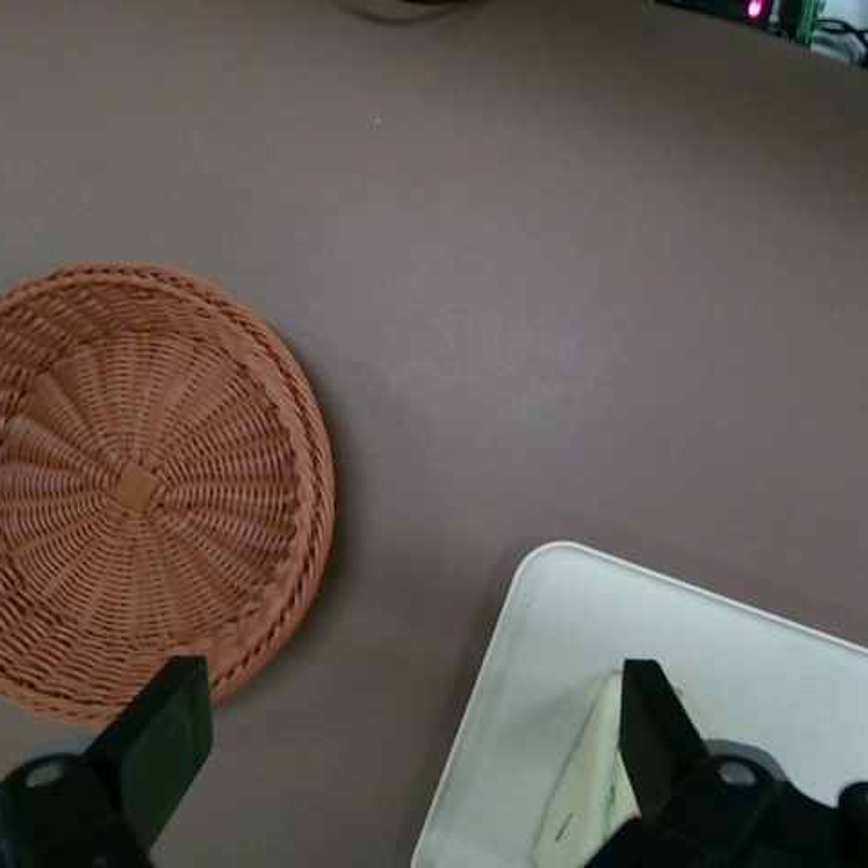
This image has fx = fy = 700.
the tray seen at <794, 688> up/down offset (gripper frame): 15.5 cm down
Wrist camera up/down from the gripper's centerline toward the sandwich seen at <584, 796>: down
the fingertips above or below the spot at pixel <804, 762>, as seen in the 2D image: above
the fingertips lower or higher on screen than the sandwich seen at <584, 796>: higher
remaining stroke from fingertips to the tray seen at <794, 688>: 27.0 cm
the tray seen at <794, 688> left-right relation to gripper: right
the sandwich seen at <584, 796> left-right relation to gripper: right
